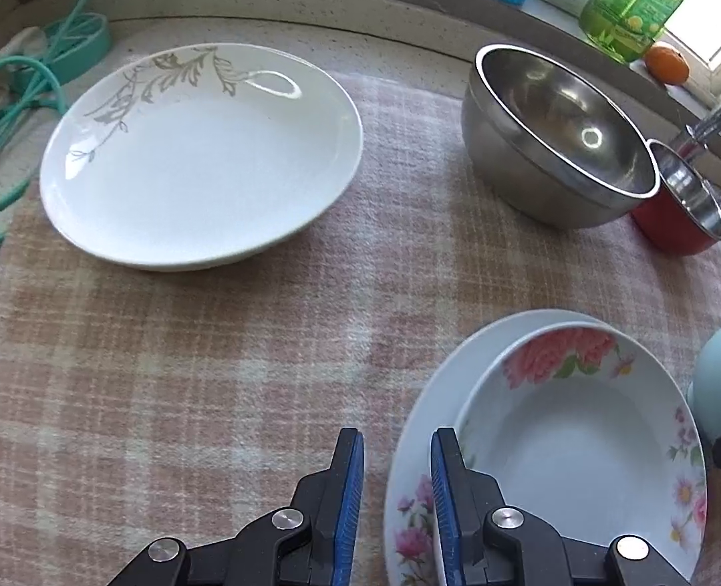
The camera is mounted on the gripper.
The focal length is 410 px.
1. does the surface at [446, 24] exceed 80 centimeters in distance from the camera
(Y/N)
N
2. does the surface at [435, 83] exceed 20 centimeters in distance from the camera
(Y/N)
Y
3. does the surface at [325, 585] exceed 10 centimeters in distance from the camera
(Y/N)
N
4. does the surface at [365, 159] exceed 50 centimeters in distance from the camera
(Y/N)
N
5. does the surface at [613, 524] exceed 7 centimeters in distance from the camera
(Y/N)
Y
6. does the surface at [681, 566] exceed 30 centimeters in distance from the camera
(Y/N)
N
